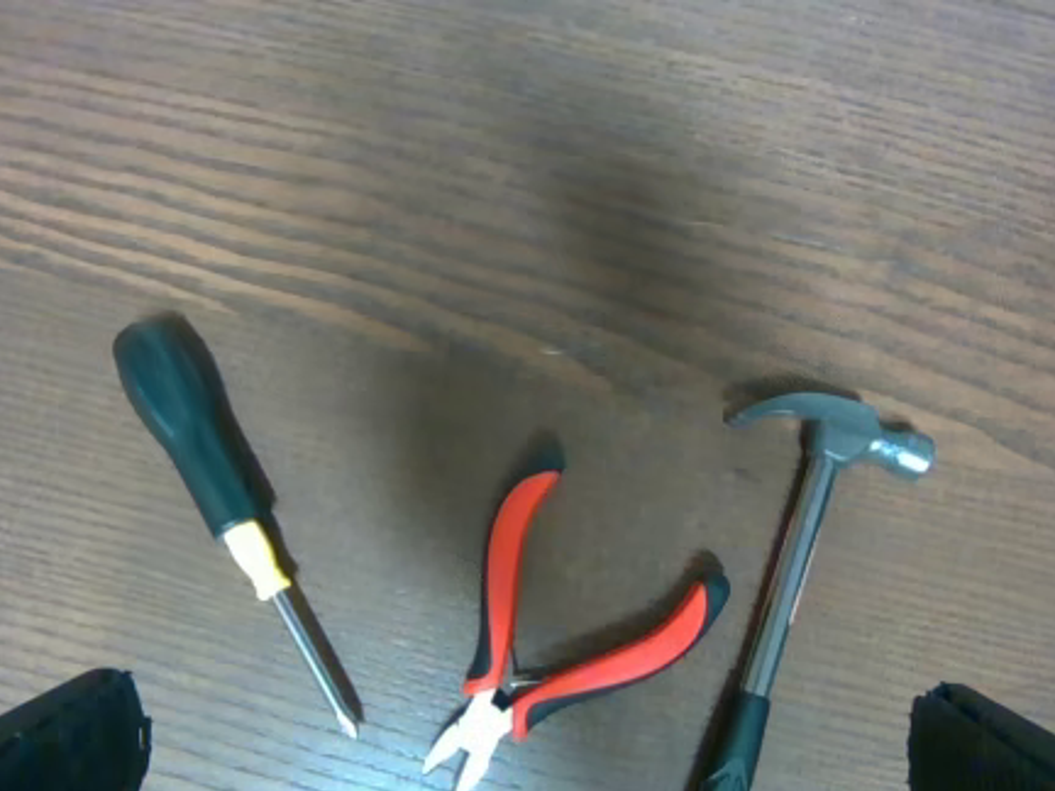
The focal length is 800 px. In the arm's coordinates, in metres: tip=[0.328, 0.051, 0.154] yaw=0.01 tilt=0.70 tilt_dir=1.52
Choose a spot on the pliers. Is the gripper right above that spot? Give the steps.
Pliers: pixel (509, 709)
Spot straight below the gripper: (502, 668)
Error right in the picture ≈ 0.002 m
Error up in the picture ≈ -0.012 m
Picture right, in the arm's axes = (cos(yaw), sin(yaw)) = (cos(0.01), sin(0.01)) = (1.000, 0.010)
Picture up, in the arm's axes = (-sin(yaw), cos(yaw)) = (-0.010, 1.000)
Move = error right * picture right + error up * picture up = 0.002 * (1.000, 0.010) + (-0.012) * (-0.010, 1.000) = (0.002, -0.012) m
New position = tip + move = (0.328, 0.051) + (0.002, -0.012) = (0.330, 0.039) m
Length of the move = sqrt(0.002^2 + (-0.012)^2) = 0.012 m
Lined up (within 0.02 m)? 0.012 < 0.02, so yes
